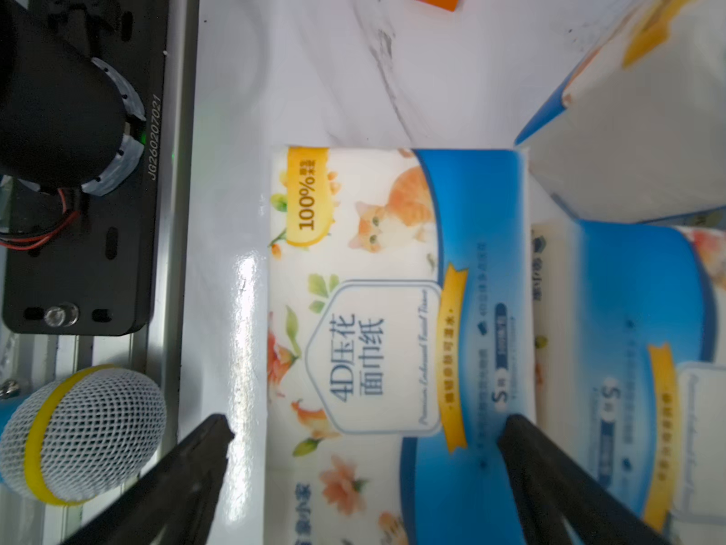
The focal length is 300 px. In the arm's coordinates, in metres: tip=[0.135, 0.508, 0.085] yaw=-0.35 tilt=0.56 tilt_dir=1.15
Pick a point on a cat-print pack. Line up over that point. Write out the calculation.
Cat-print pack: pixel (397, 364)
Where the gripper would land: (366, 435)
Offset right in the picture ≈ 0.009 m
Offset up in the picture ≈ 0.020 m
Picture right, in the arm's axes = (cos(yaw), sin(yaw)) = (cos(-0.35), sin(-0.35)) = (0.939, -0.343)
Picture up, in the arm's axes = (-sin(yaw), cos(yaw)) = (0.343, 0.939)
Move = offset right · picture right + offset up · picture up = 0.009 · (0.939, -0.343) + 0.020 · (0.343, 0.939) = (0.015, 0.016) m
Target = tip + move = (0.135, 0.508) + (0.015, 0.016) = (0.150, 0.524) m
Distance to move = √(0.015² + 0.016²) = 0.022 m
Already lined up (within 0.02 m)? 0.022 ≥ 0.02, so no
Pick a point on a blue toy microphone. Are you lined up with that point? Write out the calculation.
Blue toy microphone: pixel (61, 443)
Where the gripper would land: (366, 435)
Offset right in the picture ≈ -0.117 m
Offset up in the picture ≈ -0.014 m
Picture right, in the arm's axes = (cos(yaw), sin(yaw)) = (cos(-0.35), sin(-0.35)) = (0.939, -0.343)
Picture up, in the arm's axes = (-sin(yaw), cos(yaw)) = (0.343, 0.939)
Move = offset right · picture right + offset up · picture up = -0.117 · (0.939, -0.343) + (-0.014) · (0.343, 0.939) = (-0.115, 0.027) m
Target = tip + move = (0.135, 0.508) + (-0.115, 0.027) = (0.020, 0.535) m
Distance to move = √((-0.115)² + 0.027²) = 0.118 m
Lined up (within 0.02 m)? 0.118 ≥ 0.02, so no
